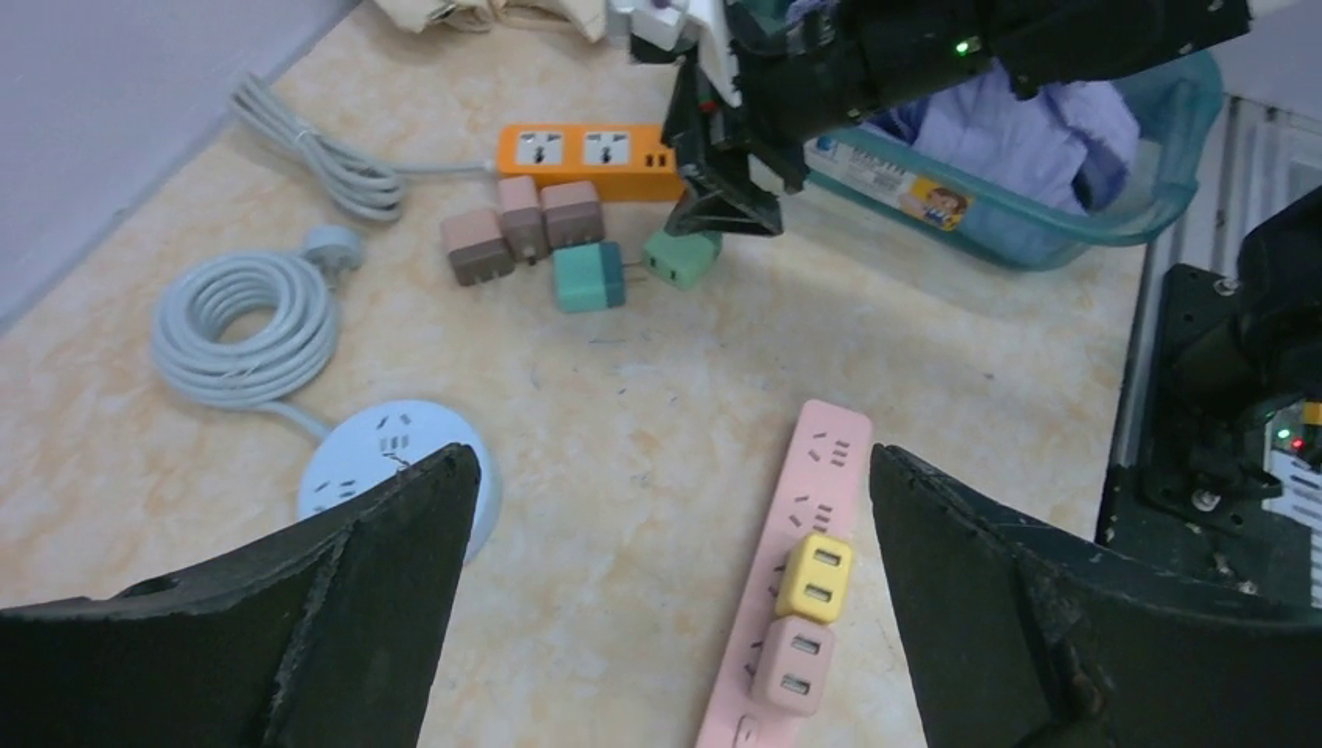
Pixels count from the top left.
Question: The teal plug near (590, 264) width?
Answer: 0.046 metres.

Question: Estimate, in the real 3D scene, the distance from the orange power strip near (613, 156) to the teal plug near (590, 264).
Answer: 0.094 metres.

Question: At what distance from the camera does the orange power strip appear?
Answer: 0.494 metres.

